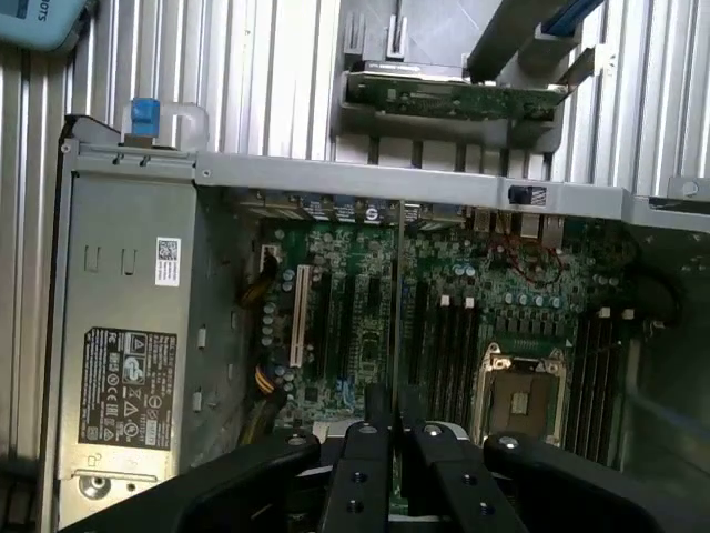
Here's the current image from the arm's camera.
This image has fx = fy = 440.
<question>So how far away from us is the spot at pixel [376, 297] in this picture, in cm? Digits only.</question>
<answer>37.3</answer>
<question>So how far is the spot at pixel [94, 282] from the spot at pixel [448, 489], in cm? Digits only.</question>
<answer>21.9</answer>
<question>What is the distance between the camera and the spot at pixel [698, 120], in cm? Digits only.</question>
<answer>39.5</answer>
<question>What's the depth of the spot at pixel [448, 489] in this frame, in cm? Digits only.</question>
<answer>8.1</answer>
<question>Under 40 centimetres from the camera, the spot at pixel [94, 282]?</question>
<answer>Yes.</answer>
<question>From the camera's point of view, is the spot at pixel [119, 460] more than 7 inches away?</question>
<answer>Yes.</answer>
